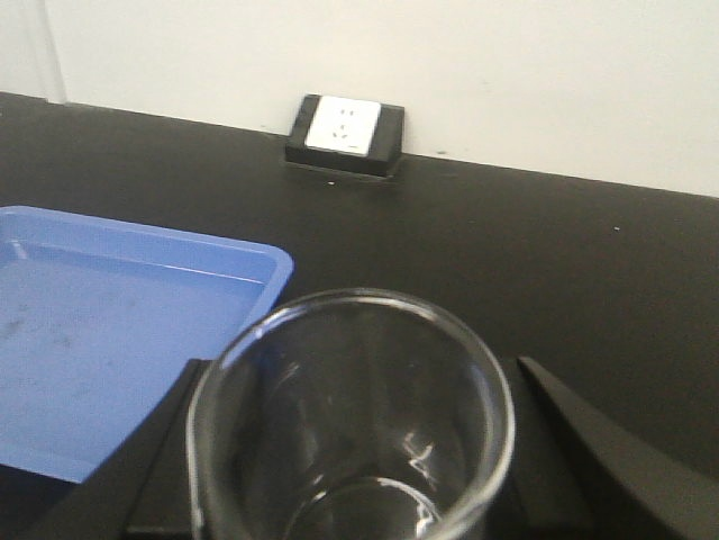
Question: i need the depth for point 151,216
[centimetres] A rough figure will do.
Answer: 63 centimetres or so.

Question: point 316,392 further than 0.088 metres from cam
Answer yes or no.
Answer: yes

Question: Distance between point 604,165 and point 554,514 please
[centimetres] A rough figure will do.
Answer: About 75 centimetres apart.

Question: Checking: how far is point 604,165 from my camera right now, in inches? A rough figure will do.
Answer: Somewhere near 29 inches.

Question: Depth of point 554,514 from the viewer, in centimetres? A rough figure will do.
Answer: About 7 centimetres.

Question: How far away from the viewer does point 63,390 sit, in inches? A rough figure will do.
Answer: Somewhere near 16 inches.

